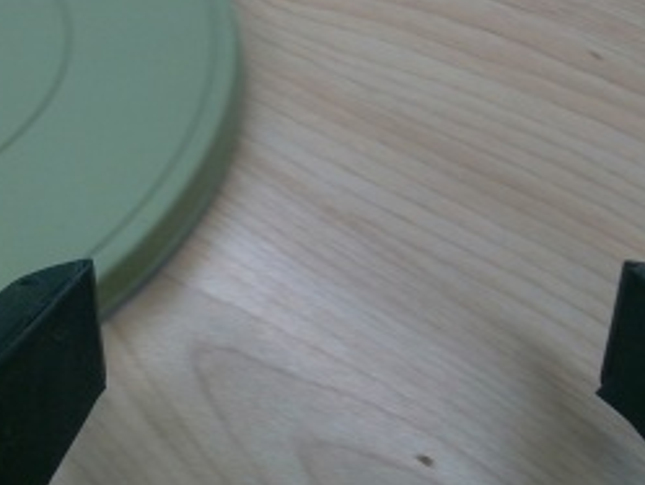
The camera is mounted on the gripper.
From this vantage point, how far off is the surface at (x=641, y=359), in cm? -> 8.0 cm
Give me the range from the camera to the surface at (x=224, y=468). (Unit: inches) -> 4.0 in
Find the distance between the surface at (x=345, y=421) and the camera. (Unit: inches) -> 4.2 in
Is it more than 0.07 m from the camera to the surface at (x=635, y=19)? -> yes
